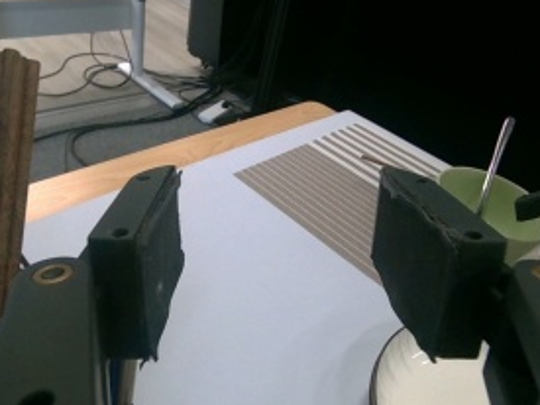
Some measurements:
Of the two, the chopsticks at (14, 168) and the metal spoon at (495, 162), which one is farther back? Reply in plain English.
Answer: The metal spoon is deeper.
Of the two, the surface at (450, 115) and the surface at (136, 4), which one is farther back? Reply in plain English.
Answer: The surface at (136, 4) is deeper.
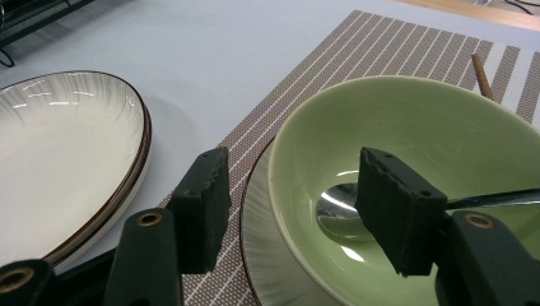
Of the two, the small plate at (268, 255) and the surface at (33, 231), which one is farther back? Reply in plain English.
Answer: The surface at (33, 231) is deeper.
Of the two, the metal spoon at (338, 208) and the surface at (80, 160), which one is farther back? Reply in plain English.
Answer: The surface at (80, 160) is deeper.
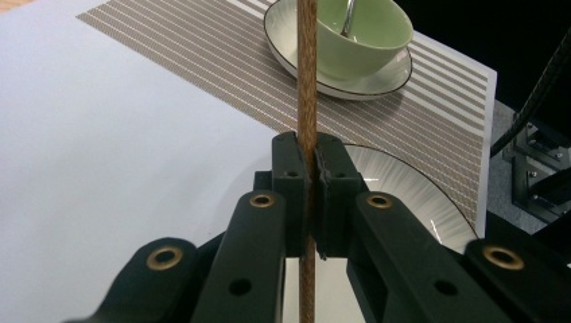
Of the two, the surface at (327, 47) and the surface at (234, 280), which one is farther back? Reply in plain English.
Answer: The surface at (327, 47) is deeper.
Of the two, the surface at (563, 205) and the surface at (360, 167), which one is farther back? Reply in plain English.
Answer: The surface at (563, 205) is deeper.
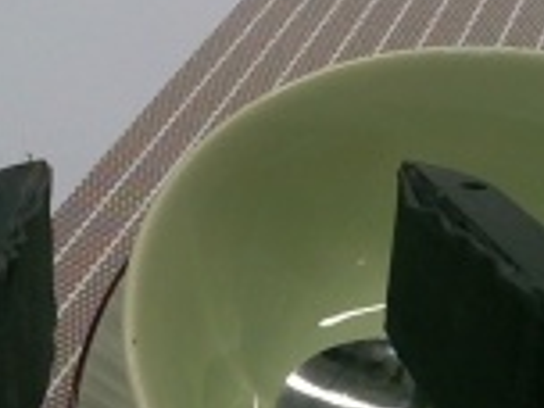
Of the two, the surface at (148, 259) and the surface at (5, 141), which one is farther back? Reply in plain English.
Answer: The surface at (5, 141) is deeper.
Of the two, the surface at (252, 187) and the surface at (76, 152), which one is farther back? Reply in plain English.
Answer: The surface at (76, 152) is deeper.
